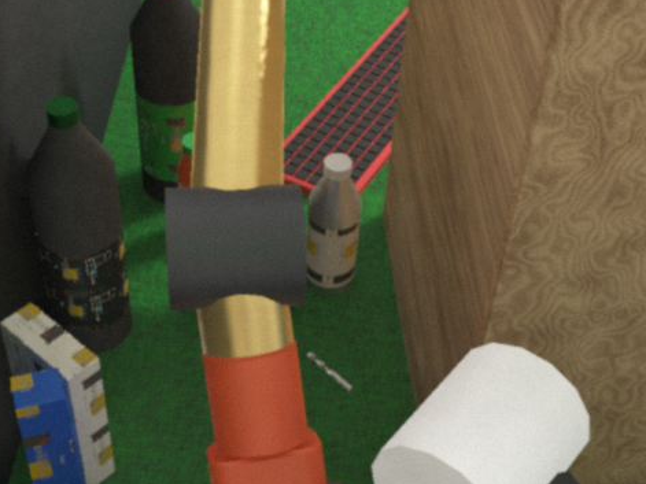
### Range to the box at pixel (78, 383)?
1.035m.

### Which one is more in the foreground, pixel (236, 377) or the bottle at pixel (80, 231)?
Pixel (236, 377).

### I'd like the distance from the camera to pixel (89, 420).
1.080m.

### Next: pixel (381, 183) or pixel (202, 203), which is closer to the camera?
Pixel (202, 203).

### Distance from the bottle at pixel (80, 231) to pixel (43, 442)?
0.230m.

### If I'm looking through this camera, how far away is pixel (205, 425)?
1.216m.

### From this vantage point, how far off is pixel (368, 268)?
1.395m.

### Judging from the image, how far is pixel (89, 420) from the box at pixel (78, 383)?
0.061m.

